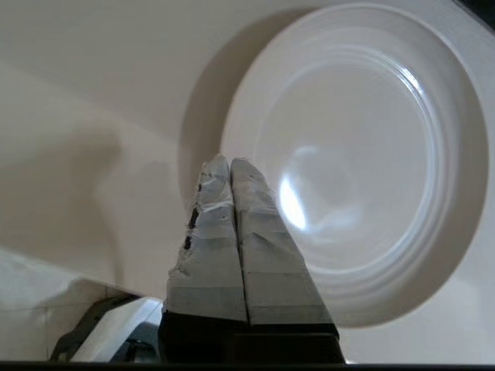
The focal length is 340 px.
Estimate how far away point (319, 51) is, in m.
0.218
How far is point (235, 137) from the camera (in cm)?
20.3
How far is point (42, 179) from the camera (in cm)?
17.6
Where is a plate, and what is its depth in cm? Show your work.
Position in the image: (356, 124)
Edge pixels: (289, 27), (452, 271)
Span in pixels = sqrt((452 - 289)^2 + (271 - 27)^2) = 293 px
True span: about 20.0 cm
Depth = focal length * true span / span in pixels = 340 * 20.0 / 293 = 23.2 cm
